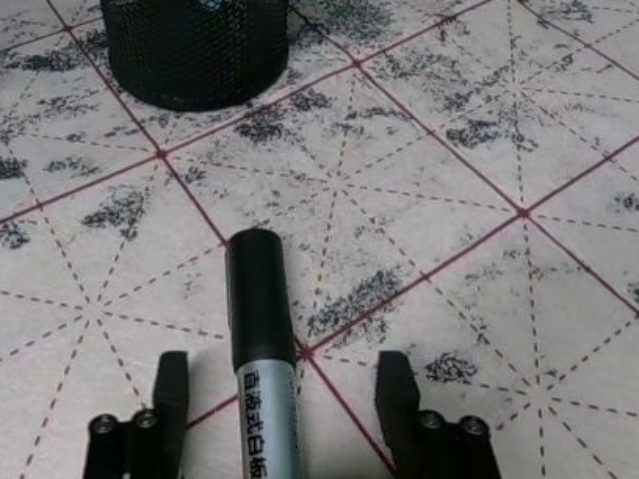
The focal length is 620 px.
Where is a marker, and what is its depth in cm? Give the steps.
Position in the image: (263, 351)
Edge pixels: (234, 366), (295, 362)
Size in the image = √((295 - 234)² + (366 - 362)²) = 61 px
Physical size ≈ 1.7 cm
Distance = focal length · physical size / size in the image = 620 · 1.7 / 61 = 17.3 cm
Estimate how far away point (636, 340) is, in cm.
19.5
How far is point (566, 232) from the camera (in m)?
0.223
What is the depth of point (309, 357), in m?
0.193
